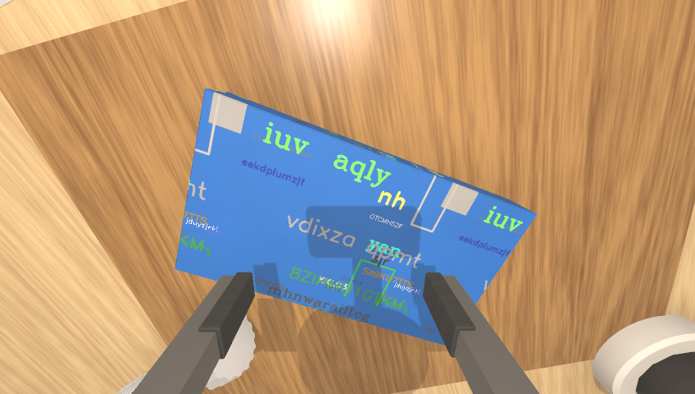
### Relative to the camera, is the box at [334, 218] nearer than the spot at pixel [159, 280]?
yes

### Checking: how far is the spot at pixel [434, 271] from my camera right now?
151 mm

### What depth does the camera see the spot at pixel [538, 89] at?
141 mm

